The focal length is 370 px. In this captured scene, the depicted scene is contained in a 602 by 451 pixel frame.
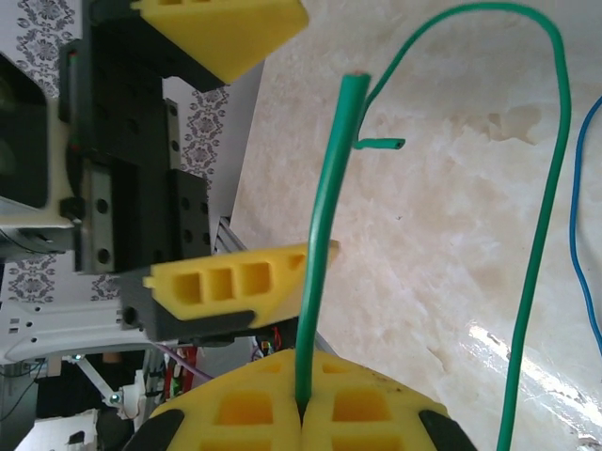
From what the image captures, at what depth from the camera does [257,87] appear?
73.6 cm

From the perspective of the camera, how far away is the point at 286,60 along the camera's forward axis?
594 mm

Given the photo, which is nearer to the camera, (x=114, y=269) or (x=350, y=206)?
(x=114, y=269)

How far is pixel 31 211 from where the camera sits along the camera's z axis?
5.08 inches

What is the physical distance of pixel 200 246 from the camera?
180 mm

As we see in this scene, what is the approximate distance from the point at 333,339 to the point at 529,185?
0.873 feet

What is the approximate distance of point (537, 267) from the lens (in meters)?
0.246

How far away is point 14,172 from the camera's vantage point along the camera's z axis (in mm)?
115

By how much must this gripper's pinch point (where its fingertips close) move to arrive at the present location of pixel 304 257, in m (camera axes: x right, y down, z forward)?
(0.000, -0.026, 0.032)

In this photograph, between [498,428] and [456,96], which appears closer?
[498,428]

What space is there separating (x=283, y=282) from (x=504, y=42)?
0.273 meters

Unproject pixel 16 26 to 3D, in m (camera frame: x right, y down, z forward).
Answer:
(-0.423, -0.302, 0.545)

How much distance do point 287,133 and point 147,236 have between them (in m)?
0.445

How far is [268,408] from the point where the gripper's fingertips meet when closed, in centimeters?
2.4

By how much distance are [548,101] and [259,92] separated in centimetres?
52.2

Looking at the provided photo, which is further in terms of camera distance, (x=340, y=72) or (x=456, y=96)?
(x=340, y=72)

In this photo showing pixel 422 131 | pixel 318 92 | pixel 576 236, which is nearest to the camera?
pixel 576 236

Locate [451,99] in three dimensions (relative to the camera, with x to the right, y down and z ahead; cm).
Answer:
(12.9, -11.2, 31.6)

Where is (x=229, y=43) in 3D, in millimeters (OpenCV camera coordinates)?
(-31, -81, 160)

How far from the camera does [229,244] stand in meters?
0.745

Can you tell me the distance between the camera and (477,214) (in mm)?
287

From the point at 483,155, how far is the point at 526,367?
0.512ft

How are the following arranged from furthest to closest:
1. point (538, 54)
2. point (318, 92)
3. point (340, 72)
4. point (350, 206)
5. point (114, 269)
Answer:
point (318, 92)
point (340, 72)
point (350, 206)
point (538, 54)
point (114, 269)

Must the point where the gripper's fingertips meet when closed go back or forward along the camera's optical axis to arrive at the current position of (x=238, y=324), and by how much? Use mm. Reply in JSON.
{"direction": "forward", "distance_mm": 30}

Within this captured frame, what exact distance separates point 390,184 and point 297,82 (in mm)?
274

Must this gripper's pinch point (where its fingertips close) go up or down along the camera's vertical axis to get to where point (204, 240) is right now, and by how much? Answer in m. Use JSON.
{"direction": "up", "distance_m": 0.030}

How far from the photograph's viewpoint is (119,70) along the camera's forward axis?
6.06 inches
